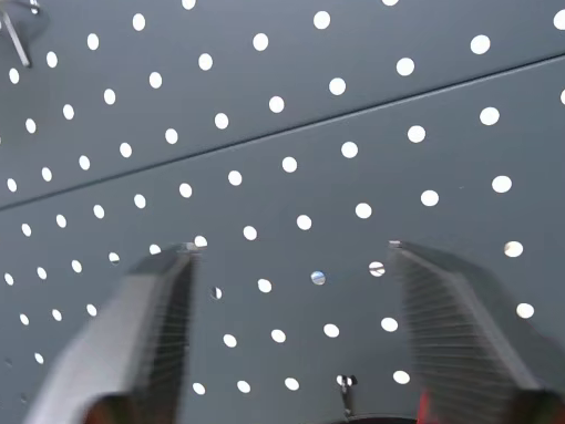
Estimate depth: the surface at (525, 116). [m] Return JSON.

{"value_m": 0.164}

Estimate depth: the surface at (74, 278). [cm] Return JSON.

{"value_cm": 23.4}

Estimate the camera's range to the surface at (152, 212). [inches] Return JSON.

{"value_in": 8.4}

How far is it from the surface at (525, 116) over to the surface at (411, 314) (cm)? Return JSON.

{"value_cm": 10.7}

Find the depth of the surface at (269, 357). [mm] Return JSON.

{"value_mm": 208}

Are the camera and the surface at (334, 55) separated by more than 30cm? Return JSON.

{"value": false}

